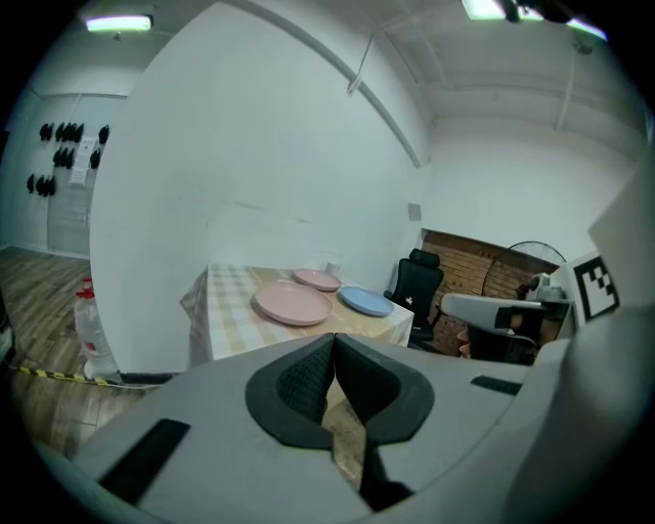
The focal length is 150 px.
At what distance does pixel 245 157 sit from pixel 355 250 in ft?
3.127

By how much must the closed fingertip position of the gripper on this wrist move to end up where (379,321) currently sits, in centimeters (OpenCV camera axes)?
(17.0, 17.5, 42.3)

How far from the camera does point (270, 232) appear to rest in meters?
0.735

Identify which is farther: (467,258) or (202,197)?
(467,258)

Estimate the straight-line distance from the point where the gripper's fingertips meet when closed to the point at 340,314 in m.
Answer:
0.424

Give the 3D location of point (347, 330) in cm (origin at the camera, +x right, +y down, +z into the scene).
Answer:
(4.9, 20.7, 43.0)

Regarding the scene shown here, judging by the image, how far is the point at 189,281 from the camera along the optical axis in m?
0.530

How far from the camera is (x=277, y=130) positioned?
589mm

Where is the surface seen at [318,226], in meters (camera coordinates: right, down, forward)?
(-0.074, -0.203, 0.920)

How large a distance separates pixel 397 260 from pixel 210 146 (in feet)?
6.435

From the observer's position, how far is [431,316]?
1.609 meters

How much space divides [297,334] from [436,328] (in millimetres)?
1982

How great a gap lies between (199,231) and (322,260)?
2.321 feet

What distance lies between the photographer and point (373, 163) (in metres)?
1.075

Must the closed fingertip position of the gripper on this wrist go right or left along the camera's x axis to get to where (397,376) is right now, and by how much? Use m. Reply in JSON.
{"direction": "right", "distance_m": 0.019}

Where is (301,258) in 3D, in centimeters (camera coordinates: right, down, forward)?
(-17.4, -1.0, 89.8)

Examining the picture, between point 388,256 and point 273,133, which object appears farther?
point 388,256

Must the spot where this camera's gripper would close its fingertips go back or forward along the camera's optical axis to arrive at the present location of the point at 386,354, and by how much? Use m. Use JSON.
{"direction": "back", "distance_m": 0.038}

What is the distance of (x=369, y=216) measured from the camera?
1.219 meters

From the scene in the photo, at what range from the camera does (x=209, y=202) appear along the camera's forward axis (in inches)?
20.31

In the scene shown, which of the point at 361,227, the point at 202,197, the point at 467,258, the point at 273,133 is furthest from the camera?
the point at 467,258

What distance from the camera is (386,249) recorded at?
1549 mm

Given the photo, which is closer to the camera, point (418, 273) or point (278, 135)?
point (278, 135)

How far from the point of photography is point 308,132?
687mm

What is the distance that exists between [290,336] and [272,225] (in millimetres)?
564

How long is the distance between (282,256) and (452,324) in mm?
1987

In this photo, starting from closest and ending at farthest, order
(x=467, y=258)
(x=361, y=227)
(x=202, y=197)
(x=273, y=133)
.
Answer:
(x=202, y=197), (x=273, y=133), (x=361, y=227), (x=467, y=258)
